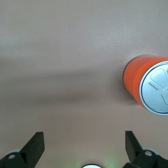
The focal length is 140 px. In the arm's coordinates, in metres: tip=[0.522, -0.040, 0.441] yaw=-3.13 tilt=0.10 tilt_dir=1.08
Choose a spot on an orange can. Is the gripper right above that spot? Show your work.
Orange can: at (159, 86)
Spot straight below the gripper: (95, 75)
Error right in the picture ≈ 0.189 m
Error up in the picture ≈ -0.001 m
Picture right, in the arm's axes = (cos(yaw), sin(yaw)) = (cos(-3.13), sin(-3.13)) = (-1.000, -0.012)
Picture up, in the arm's axes = (-sin(yaw), cos(yaw)) = (0.012, -1.000)
Move = error right × picture right + error up × picture up = 0.189 × (-1.000, -0.012) + (-0.001) × (0.012, -1.000) = (-0.189, -0.001) m
Goal = tip + move = (0.522, -0.040) + (-0.189, -0.001) = (0.333, -0.041) m
Distance to move = √((-0.189)² + (-0.001)²) = 0.189 m
Lined up (within 0.02 m)? 0.189 ≥ 0.02, so no
